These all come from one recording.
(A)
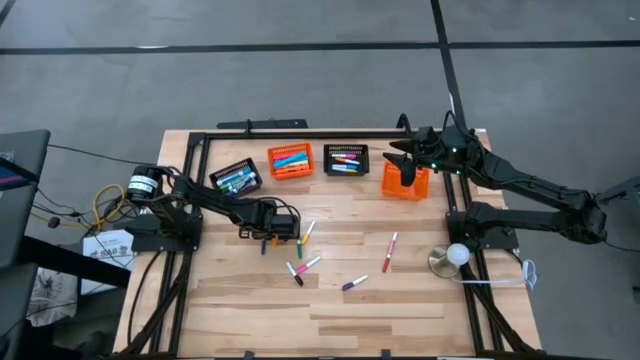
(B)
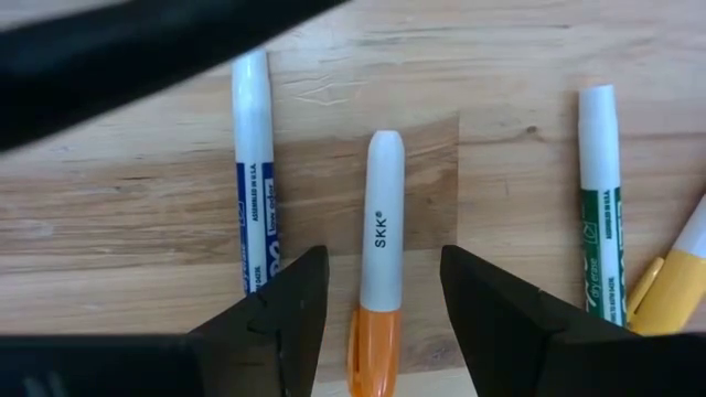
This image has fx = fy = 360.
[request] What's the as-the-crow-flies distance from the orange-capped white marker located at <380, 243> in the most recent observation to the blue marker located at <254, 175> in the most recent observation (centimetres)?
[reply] About 4 centimeters.
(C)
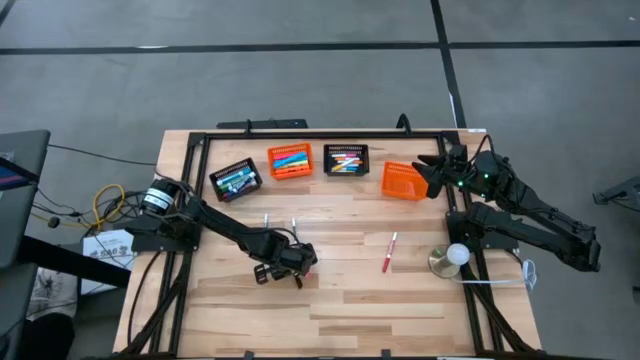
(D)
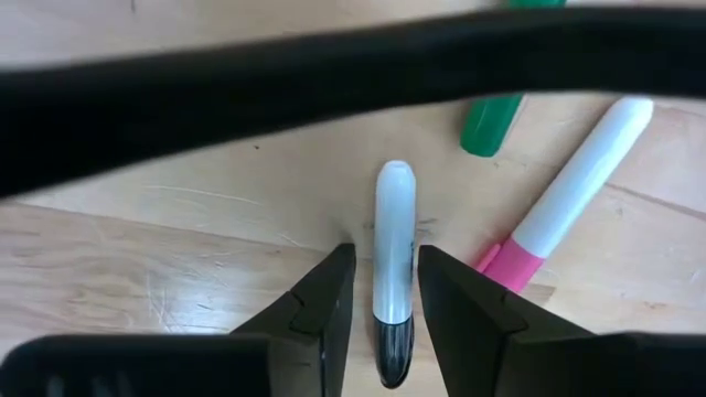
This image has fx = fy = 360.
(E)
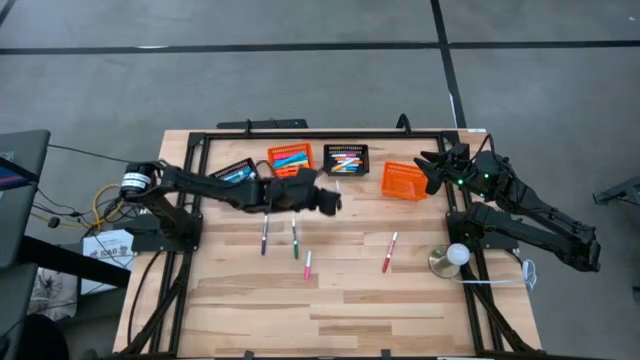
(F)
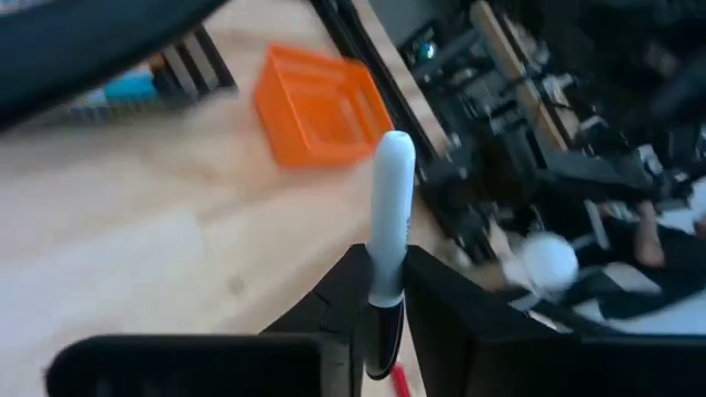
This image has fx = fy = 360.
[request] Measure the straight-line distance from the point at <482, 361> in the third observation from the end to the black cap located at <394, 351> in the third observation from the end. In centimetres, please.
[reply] About 6 centimeters.
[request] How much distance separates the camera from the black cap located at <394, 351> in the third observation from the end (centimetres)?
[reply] About 13 centimeters.
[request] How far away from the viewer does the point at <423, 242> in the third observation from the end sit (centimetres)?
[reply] About 11 centimeters.
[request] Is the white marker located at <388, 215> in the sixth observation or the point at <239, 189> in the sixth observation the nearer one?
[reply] The white marker located at <388, 215> in the sixth observation.
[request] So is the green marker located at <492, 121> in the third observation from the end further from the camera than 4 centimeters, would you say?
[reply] Yes.
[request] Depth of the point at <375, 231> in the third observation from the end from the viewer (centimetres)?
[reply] About 11 centimeters.
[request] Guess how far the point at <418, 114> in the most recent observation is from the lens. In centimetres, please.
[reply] About 62 centimeters.
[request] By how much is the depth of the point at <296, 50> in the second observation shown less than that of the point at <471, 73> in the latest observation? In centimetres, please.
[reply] 248 centimeters.
